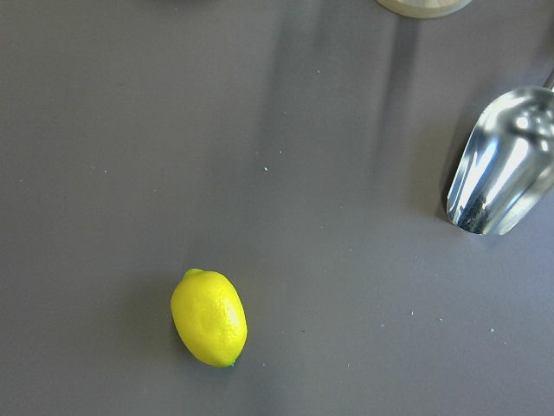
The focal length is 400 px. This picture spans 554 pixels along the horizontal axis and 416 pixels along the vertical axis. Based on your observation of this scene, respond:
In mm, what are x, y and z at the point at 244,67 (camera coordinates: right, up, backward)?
(-36, 149, -429)

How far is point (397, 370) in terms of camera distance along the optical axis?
0.40 m

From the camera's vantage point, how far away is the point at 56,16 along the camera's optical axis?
0.43m

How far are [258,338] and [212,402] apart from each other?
0.08 metres

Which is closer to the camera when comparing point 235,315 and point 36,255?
point 235,315

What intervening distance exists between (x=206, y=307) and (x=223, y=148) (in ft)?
0.54

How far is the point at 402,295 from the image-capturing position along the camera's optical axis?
0.41 meters

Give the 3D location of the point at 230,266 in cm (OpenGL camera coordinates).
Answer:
(-4.8, -6.1, -40.8)

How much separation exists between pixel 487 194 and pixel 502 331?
139 mm

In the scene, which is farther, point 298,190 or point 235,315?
point 298,190

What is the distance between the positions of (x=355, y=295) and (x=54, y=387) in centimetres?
31.4

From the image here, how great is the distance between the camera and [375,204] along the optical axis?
41.4cm

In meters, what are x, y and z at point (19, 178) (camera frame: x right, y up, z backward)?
(-0.270, 0.029, -0.418)

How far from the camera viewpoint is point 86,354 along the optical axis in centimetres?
40.0

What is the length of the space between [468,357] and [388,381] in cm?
8.4

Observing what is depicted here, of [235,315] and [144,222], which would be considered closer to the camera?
[235,315]

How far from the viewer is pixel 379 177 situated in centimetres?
41.7

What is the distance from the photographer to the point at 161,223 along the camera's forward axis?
1.355 feet

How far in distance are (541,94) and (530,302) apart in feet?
0.68

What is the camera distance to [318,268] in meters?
0.41

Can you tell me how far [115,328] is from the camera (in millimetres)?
403
